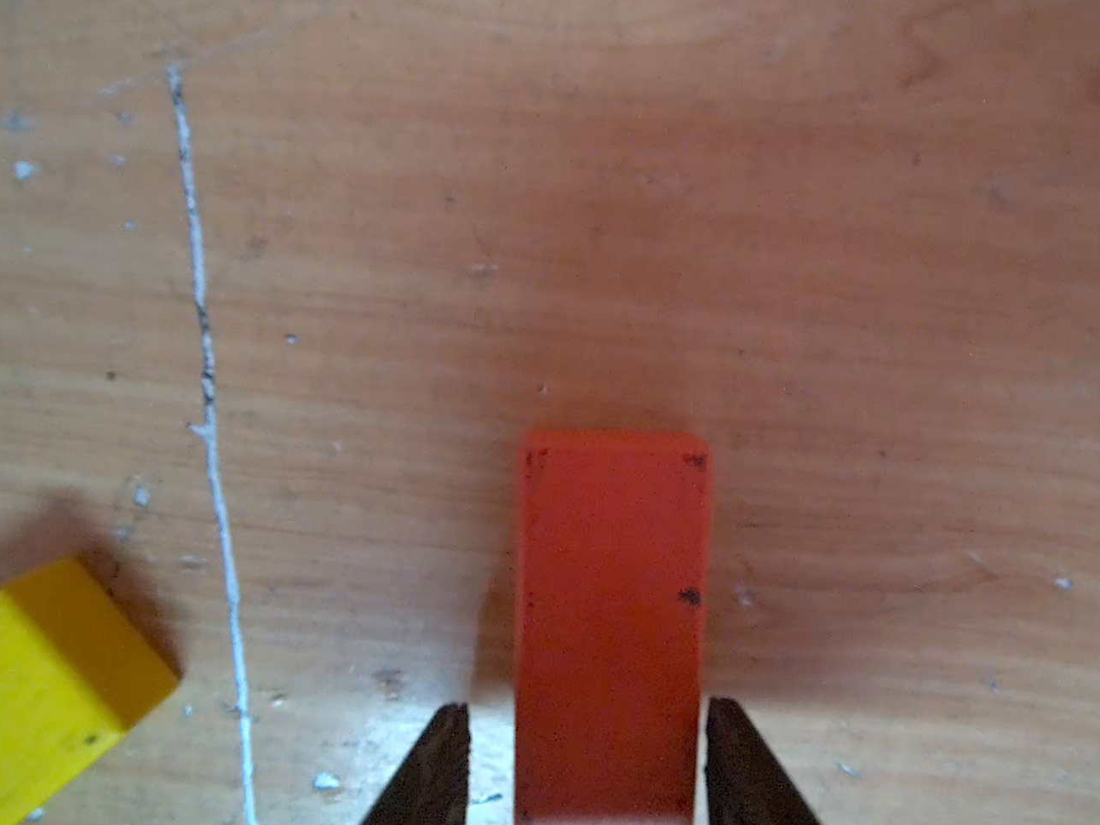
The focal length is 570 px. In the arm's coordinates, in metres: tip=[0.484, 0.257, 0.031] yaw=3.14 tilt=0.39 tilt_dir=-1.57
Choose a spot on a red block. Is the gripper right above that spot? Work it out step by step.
Red block: at (610, 490)
Spot straight below the gripper: (594, 735)
Offset right in the picture: about 0.003 m
Offset up in the picture: about 0.040 m
Picture right, in the arm's axes = (cos(yaw), sin(yaw)) = (cos(3.14), sin(3.14)) = (-1.000, 0.002)
Picture up, in the arm's axes = (-sin(yaw), cos(yaw)) = (-0.002, -1.000)
Move = offset right * picture right + offset up * picture up = 0.003 * (-1.000, 0.002) + 0.040 * (-0.002, -1.000) = (-0.003, -0.040) m
New position = tip + move = (0.484, 0.257) + (-0.003, -0.040) = (0.481, 0.217) m
Length of the move = sqrt((-0.003)^2 + (-0.040)^2) = 0.040 m
Lined up (within 0.02 m)? 0.040 >= 0.02, so no
